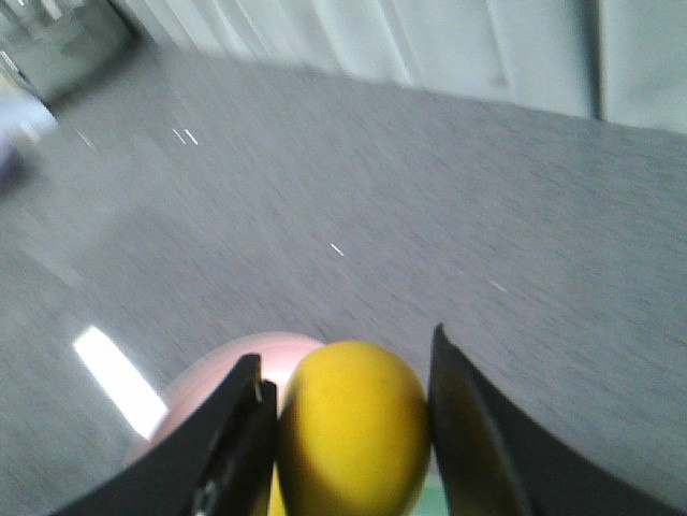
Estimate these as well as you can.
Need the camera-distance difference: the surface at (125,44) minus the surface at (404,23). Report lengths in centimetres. 48 cm
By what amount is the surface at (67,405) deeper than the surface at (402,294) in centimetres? 7 cm
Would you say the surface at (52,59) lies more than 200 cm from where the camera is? No
